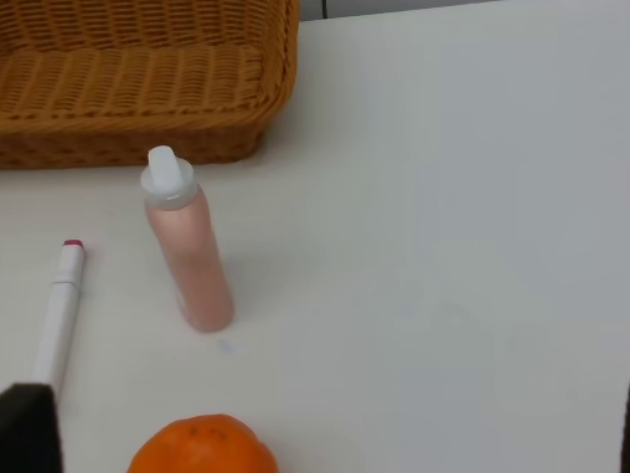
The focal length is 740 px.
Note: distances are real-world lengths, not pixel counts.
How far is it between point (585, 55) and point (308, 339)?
34.8 centimetres

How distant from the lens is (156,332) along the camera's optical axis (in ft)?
1.49

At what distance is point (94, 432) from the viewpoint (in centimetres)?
41.4

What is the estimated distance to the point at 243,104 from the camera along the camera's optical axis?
0.50 metres

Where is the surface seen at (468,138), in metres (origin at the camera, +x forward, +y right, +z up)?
(0.553, 0.113, 0.073)

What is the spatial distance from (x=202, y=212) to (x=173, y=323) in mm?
110

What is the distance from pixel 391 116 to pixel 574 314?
21.4 cm

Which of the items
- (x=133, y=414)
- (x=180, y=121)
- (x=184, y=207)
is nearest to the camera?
(x=184, y=207)

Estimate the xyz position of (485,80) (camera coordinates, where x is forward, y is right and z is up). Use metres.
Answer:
(0.598, 0.136, 0.125)

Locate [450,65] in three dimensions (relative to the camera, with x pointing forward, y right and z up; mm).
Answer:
(615, 112, 141)

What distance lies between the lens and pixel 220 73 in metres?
0.63

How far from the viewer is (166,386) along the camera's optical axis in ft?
1.41

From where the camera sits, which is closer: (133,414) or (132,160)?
(133,414)

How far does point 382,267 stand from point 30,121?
24.7cm

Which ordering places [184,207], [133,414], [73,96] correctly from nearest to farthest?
[184,207] → [133,414] → [73,96]

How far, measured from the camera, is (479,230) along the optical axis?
1.613 feet

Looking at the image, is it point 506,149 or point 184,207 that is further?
point 506,149

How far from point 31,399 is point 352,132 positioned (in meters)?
0.47

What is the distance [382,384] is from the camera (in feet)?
1.38

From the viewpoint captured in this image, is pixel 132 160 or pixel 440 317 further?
pixel 132 160

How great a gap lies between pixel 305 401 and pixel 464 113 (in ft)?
0.89

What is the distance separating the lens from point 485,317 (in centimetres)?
44.6

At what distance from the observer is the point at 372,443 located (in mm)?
399
